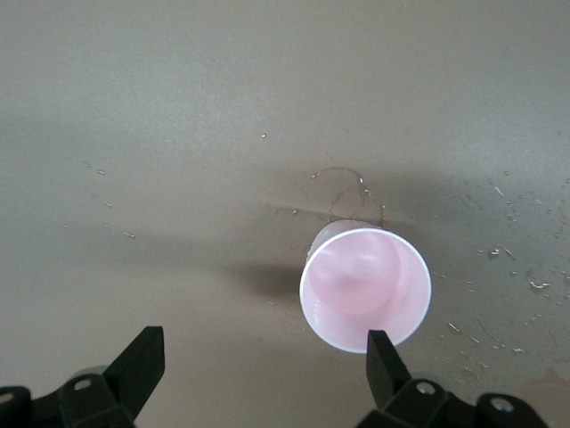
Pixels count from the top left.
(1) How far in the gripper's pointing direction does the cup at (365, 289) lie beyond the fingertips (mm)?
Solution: 114 mm more.
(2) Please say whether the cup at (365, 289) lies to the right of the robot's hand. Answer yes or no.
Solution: Yes
